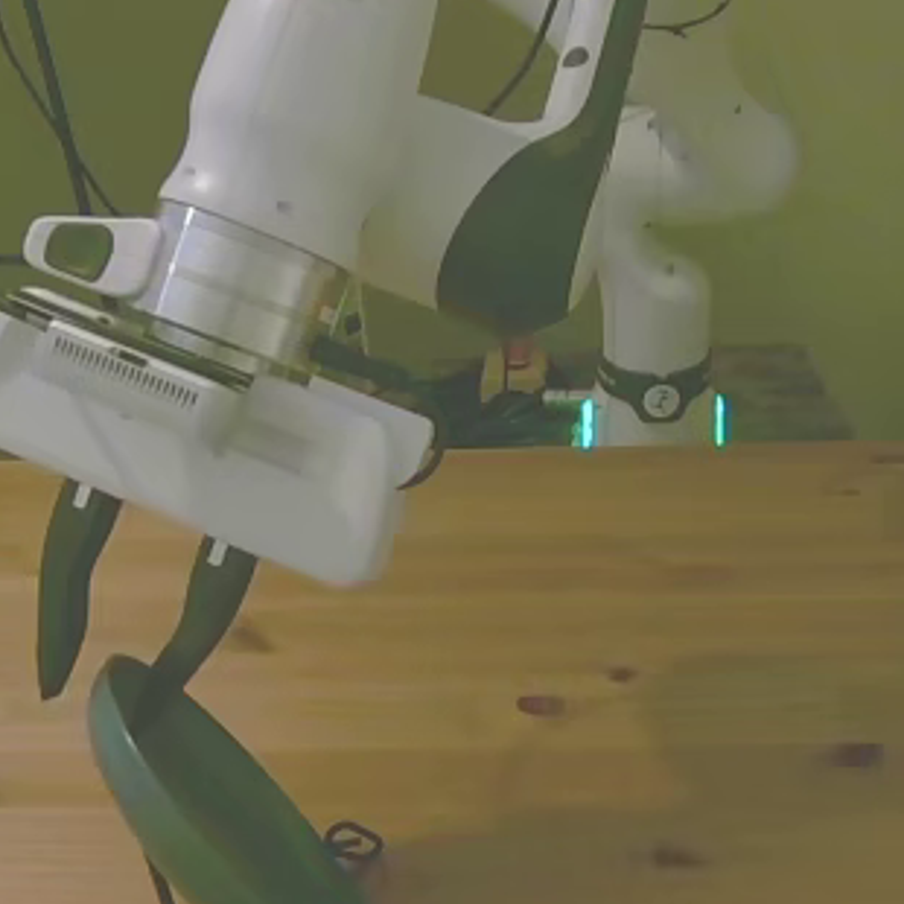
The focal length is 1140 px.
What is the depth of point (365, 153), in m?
0.460
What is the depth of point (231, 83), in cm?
44.5
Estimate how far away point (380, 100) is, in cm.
45.7
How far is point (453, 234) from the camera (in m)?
0.518
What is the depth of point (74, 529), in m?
0.501
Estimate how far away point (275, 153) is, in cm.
44.6
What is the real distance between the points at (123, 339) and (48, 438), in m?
0.056
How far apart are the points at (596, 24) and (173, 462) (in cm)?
30.8
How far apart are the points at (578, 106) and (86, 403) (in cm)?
27.2
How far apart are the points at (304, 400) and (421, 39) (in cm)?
15.6
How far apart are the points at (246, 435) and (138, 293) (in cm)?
7.1
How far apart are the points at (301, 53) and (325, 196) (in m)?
0.053
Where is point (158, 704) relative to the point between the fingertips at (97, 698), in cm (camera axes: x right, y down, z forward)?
3.3, 0.0, -1.8
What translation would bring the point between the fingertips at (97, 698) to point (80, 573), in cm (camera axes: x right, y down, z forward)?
-0.5, -5.7, -0.9
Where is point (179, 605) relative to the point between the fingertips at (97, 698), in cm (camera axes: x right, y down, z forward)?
4.3, -4.3, -2.2
